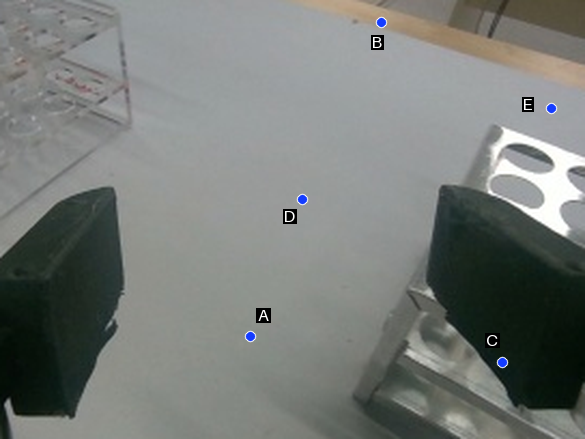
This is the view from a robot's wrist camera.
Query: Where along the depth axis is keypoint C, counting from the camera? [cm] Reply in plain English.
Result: It's 8.6 cm away.
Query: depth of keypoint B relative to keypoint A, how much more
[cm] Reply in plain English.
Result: I'd say 28.9 cm.
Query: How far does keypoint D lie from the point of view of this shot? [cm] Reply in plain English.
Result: The depth is 26.2 cm.
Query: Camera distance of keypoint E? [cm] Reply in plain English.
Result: Roughly 36.5 cm from the viewpoint.
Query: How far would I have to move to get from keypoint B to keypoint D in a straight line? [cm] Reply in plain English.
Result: About 30.6 cm, straight-line.
